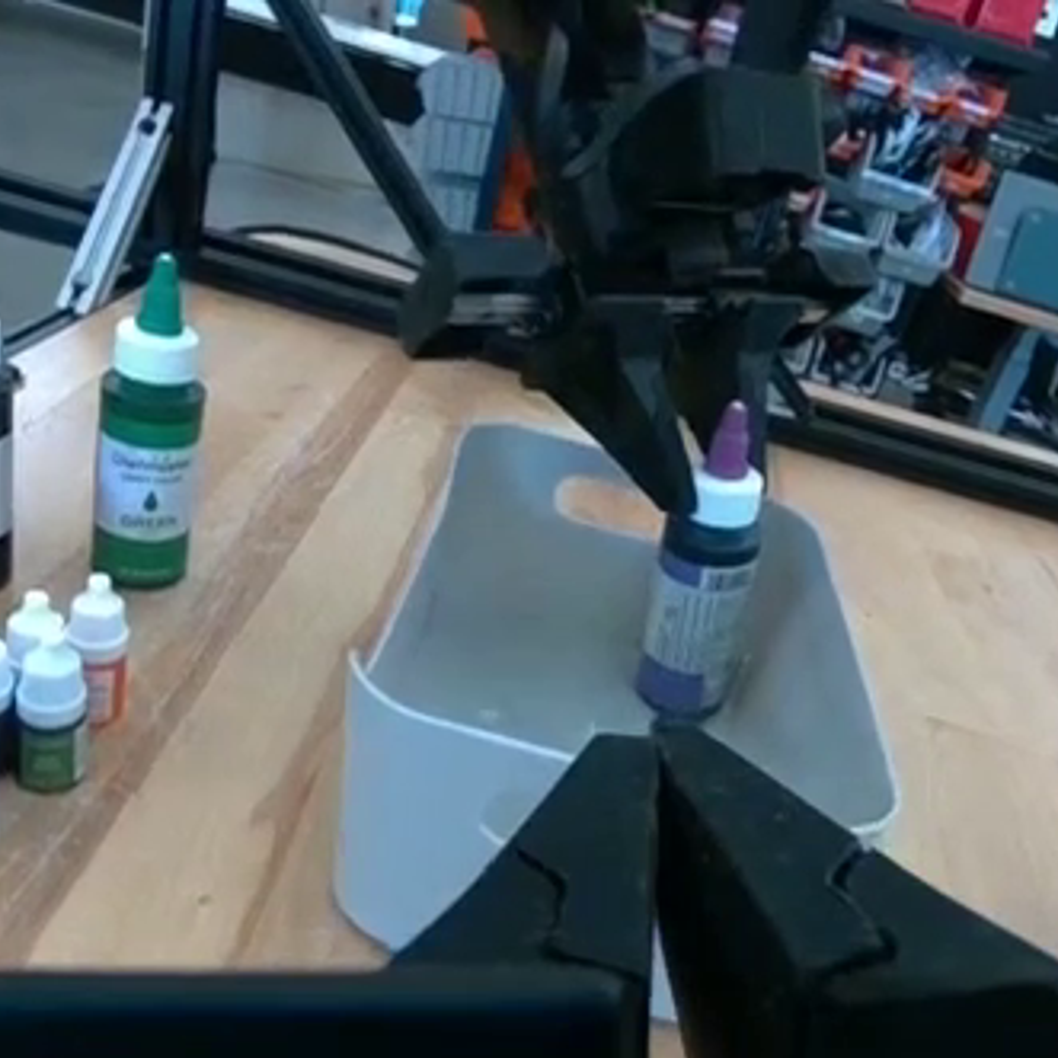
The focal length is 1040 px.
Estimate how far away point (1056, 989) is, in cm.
3.6
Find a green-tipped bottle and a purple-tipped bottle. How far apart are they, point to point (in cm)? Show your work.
Green-tipped bottle: pixel (148, 445), depth ≈ 35.8 cm
Purple-tipped bottle: pixel (711, 544), depth ≈ 35.5 cm
Offset in the image plane ≈ 19.7 cm
Depth offset = 35.8 - 35.5 = 0.3 cm
Distance = sqrt(offset in the image plane^2 + depth offset^2) = sqrt(19.7^2 + 0.3^2) = 19.7 cm
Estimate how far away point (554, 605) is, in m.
0.423
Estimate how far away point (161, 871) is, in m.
0.278
